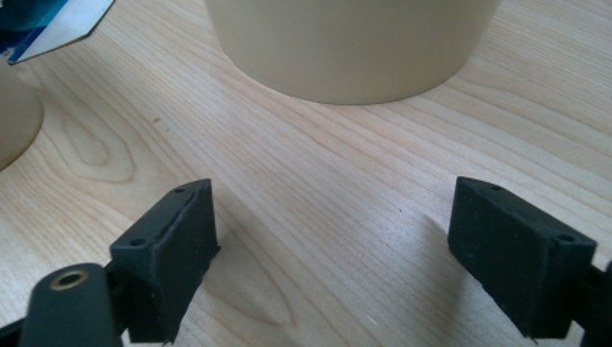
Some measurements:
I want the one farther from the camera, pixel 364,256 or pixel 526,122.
Pixel 526,122 is deeper.

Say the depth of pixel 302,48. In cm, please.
11.2 centimetres, roughly.

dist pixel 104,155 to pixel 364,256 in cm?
roughly 10.3 centimetres

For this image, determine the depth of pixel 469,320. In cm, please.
That's 9.1 centimetres.

